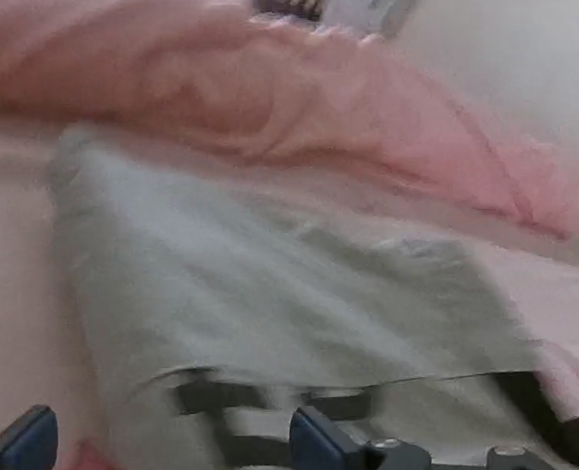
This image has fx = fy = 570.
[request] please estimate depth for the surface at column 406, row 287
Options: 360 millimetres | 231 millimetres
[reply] 360 millimetres
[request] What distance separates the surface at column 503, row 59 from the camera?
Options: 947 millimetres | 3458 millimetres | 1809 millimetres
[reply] 1809 millimetres
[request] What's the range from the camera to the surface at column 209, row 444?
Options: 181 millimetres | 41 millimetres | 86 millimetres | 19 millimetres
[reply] 181 millimetres
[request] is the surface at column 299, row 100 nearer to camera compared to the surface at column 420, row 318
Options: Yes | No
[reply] No
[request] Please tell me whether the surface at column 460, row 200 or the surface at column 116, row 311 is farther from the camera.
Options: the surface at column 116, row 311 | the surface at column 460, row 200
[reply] the surface at column 460, row 200
